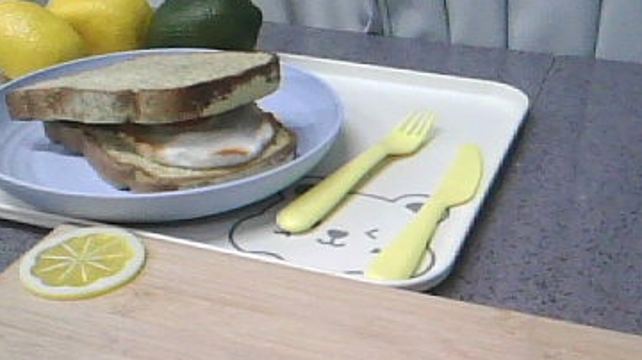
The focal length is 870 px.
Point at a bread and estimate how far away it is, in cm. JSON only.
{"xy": [188, 86], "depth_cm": 46.8}
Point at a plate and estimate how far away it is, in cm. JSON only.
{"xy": [13, 154], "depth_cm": 53.2}
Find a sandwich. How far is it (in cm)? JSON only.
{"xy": [159, 122], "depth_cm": 47.2}
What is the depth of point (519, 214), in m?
0.498
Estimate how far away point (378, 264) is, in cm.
44.4
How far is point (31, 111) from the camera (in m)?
0.522
